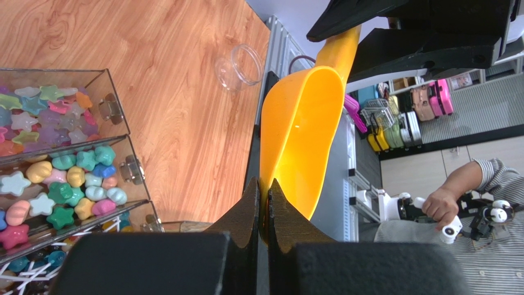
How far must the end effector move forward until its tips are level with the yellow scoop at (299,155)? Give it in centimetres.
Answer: 4.1 cm
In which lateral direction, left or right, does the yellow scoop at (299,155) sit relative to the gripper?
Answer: right
